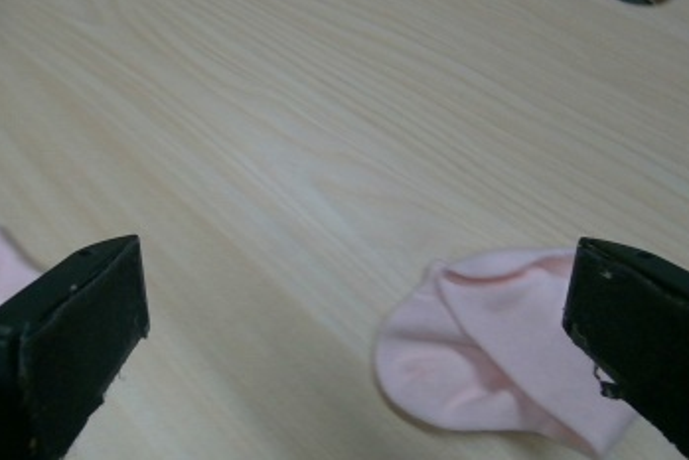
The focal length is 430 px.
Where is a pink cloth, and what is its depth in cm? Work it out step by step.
Location: (482, 366)
Edges: (496, 430), (531, 251)
Span in the image = √((531 - 496)² + (430 - 251)²) = 182 px
Actual span ≈ 8.2 cm
Depth = focal length · actual span / span in the image = 430 · 8.2 / 182 = 19.4 cm
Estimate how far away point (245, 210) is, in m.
0.218
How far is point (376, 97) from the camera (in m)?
0.254
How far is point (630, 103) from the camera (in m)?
0.247
